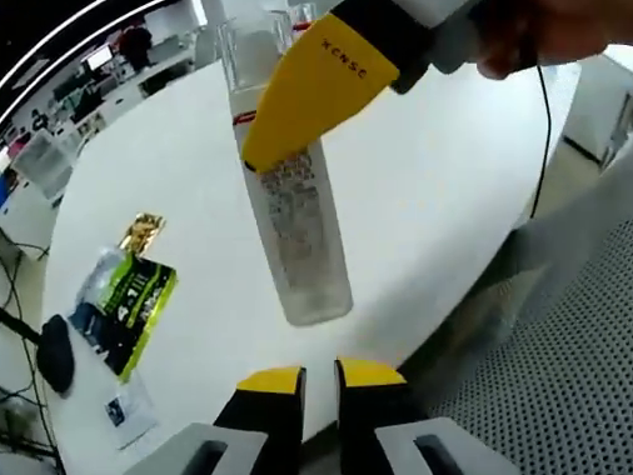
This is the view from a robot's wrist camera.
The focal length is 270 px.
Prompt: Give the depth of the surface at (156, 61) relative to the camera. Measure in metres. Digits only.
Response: 2.299

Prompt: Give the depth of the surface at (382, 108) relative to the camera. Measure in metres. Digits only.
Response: 0.341

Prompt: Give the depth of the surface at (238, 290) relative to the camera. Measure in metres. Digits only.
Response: 0.197

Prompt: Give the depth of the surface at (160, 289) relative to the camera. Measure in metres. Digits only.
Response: 0.207

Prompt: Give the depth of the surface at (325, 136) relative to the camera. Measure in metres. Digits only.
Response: 0.309

